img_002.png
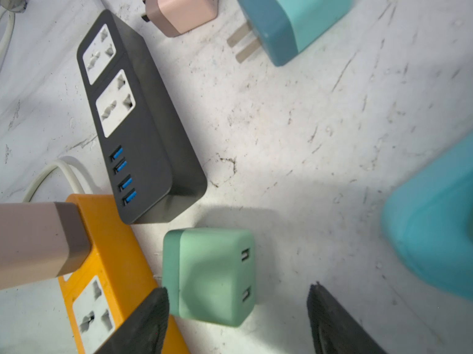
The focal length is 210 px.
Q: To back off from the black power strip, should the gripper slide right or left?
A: right
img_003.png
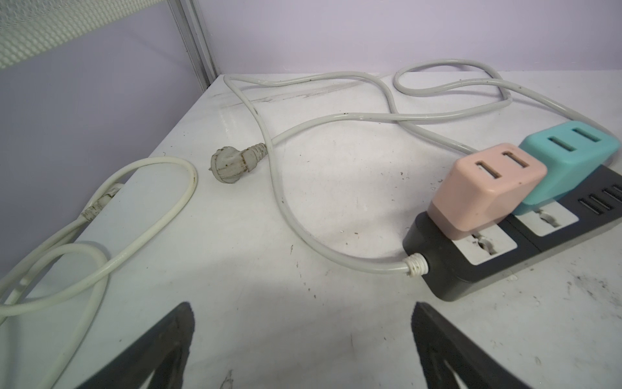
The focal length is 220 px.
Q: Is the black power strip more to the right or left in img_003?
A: right
